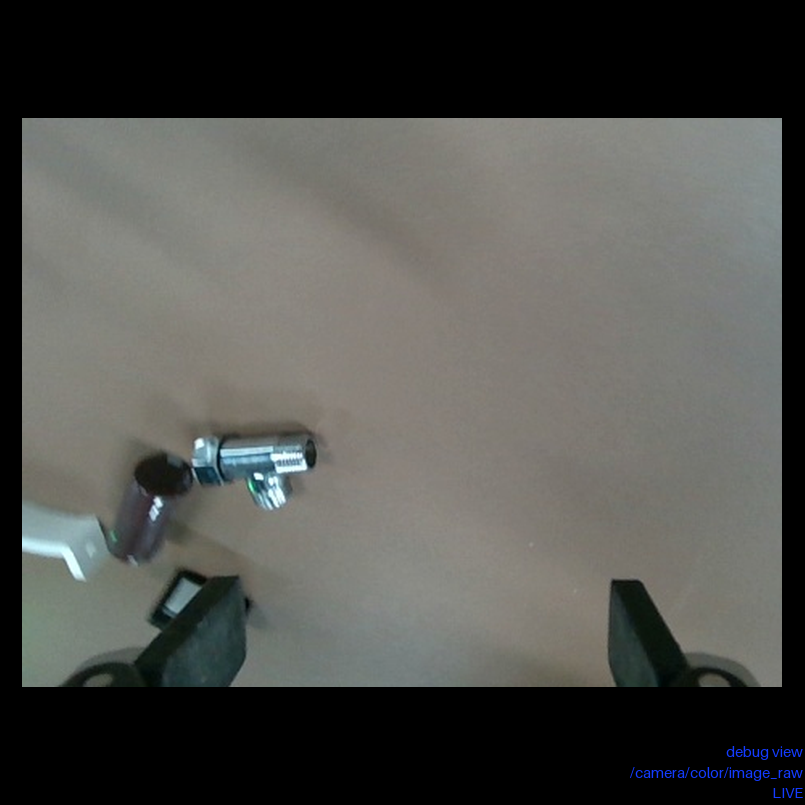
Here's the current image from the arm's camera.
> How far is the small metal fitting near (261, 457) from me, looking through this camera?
30.7 centimetres.
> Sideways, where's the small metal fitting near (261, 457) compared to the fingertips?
Left: 9.0 centimetres.
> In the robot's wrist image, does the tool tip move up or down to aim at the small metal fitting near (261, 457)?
Up.
